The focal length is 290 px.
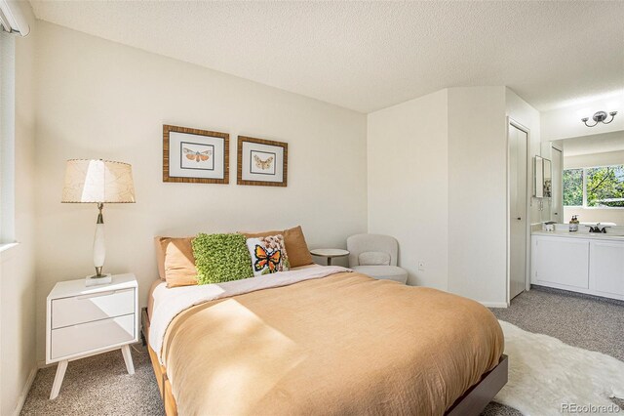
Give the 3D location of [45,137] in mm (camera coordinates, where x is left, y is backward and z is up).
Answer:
(2006, -2174, 532)

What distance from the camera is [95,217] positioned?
236 cm

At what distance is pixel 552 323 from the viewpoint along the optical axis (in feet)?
9.58

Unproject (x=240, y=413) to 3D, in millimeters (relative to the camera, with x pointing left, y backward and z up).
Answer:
(223, -898, -638)

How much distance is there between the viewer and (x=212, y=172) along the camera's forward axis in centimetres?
294

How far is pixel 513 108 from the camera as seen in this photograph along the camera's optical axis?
3566 mm

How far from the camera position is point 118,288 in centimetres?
197

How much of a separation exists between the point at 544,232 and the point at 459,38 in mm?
3085

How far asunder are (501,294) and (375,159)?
2.34m

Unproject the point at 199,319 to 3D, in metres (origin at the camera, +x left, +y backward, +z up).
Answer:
(0.60, -1.54, -0.60)

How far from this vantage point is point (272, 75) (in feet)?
10.2

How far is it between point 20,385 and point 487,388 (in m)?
2.74

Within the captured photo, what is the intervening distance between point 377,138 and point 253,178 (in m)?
2.05

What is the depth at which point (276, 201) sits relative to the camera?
3422mm

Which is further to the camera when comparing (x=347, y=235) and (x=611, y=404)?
(x=347, y=235)

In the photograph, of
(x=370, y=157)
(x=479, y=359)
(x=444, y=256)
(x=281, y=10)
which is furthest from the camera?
(x=370, y=157)

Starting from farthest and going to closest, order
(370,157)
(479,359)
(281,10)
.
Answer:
(370,157) → (281,10) → (479,359)

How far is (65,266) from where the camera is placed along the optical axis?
2244mm

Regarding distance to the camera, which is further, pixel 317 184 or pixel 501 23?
pixel 317 184

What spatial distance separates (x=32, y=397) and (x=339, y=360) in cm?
206

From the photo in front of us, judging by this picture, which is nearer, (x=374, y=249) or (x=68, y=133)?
(x=68, y=133)

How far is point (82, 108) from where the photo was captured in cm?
231

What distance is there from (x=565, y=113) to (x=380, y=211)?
115 inches
